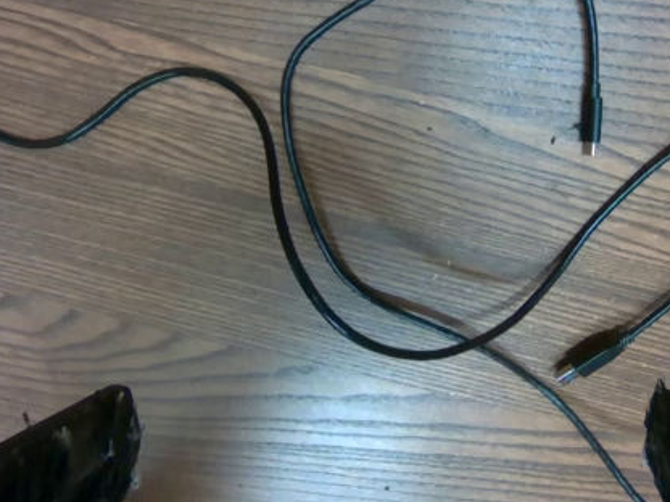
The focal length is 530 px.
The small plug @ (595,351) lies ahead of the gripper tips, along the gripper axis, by 163 millimetres.
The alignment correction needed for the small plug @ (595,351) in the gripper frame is 111 millimetres right and 118 millimetres down.
